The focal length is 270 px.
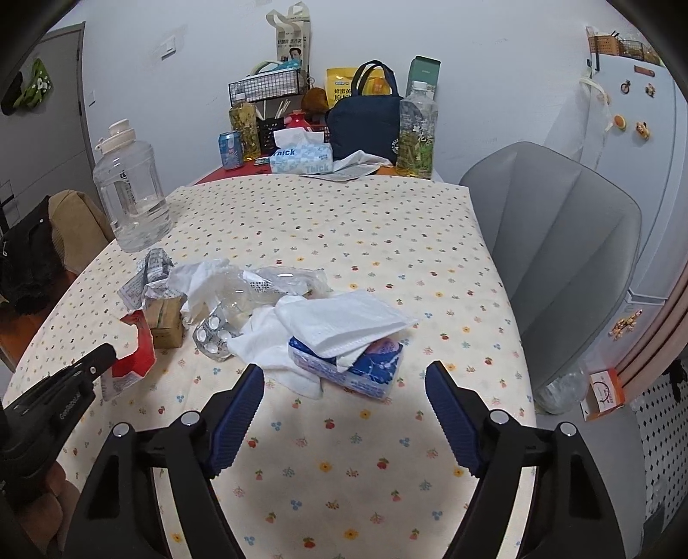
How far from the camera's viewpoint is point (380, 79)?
582 millimetres

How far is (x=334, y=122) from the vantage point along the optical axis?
574 mm

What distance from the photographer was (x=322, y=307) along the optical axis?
0.599 ft

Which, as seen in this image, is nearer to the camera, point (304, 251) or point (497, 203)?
point (304, 251)

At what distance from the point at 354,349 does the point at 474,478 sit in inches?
5.01

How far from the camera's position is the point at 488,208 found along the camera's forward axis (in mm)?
549

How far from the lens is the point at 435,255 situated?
320 mm

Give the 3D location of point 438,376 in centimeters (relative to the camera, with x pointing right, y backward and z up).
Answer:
(3.8, -9.8, -3.3)

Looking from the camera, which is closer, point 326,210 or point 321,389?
point 321,389

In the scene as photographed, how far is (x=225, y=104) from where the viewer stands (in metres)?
0.792

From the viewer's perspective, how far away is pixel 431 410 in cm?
17.6

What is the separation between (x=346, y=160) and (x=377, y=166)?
0.077 meters

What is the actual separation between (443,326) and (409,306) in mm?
40

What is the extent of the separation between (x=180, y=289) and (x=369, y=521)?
251 millimetres

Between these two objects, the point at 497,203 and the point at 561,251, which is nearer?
the point at 561,251

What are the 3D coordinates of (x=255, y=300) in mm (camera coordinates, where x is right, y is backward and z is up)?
(-71, -206, -5)

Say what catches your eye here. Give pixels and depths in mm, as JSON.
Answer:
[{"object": "blue tissue pack", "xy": [352, 363], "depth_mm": 157}]

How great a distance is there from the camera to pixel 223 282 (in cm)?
21.2
